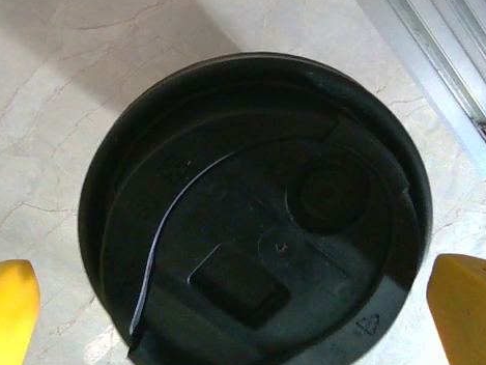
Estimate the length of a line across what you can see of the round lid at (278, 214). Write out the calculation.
Actual size ≈ 8.7 cm
Endpoints: (78, 214), (431, 214)
Size in the image = 431 − 78 = 353 px
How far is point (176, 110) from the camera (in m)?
0.092
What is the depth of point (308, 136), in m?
0.084
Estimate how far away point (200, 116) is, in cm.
8.6
